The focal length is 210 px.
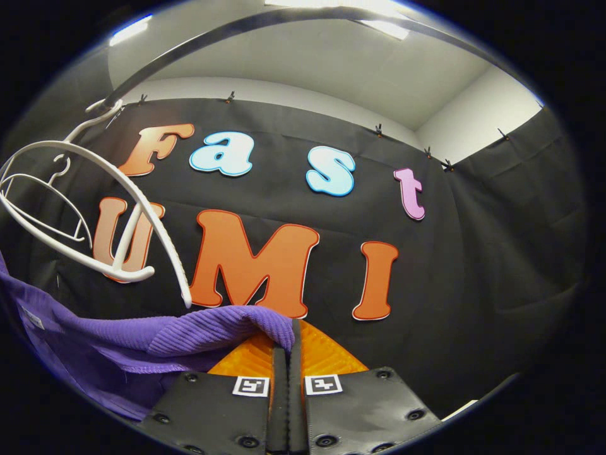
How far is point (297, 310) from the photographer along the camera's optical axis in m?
0.530

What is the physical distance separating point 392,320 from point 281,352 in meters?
0.677

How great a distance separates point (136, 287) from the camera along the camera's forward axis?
436mm

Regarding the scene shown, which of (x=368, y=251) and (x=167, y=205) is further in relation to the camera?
(x=368, y=251)

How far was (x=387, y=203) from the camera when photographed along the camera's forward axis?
77.2cm

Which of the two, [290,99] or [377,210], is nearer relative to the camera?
[377,210]

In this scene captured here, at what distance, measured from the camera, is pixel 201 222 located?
554mm

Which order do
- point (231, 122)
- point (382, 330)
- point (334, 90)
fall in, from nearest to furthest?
point (382, 330), point (231, 122), point (334, 90)

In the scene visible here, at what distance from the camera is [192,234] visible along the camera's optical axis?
0.537 metres

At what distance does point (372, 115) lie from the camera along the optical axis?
1.606 metres

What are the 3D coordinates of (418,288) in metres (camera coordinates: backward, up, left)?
(-0.675, -0.268, -0.465)

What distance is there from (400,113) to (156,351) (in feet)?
8.129

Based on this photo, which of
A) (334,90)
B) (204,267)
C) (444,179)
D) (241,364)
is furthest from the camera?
(334,90)

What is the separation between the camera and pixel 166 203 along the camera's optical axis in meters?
0.547

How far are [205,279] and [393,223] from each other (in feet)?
2.301

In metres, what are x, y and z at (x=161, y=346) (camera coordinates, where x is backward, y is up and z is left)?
(-0.087, -0.092, 0.094)

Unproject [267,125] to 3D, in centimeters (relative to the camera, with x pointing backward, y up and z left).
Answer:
(-76.9, 50.8, 14.2)

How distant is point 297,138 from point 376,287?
2.373ft

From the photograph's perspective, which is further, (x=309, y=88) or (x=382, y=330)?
(x=309, y=88)

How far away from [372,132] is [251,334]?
44.98 inches

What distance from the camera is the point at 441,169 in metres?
1.033

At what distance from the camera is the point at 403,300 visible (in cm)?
63.9

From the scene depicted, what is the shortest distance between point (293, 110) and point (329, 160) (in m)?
0.401
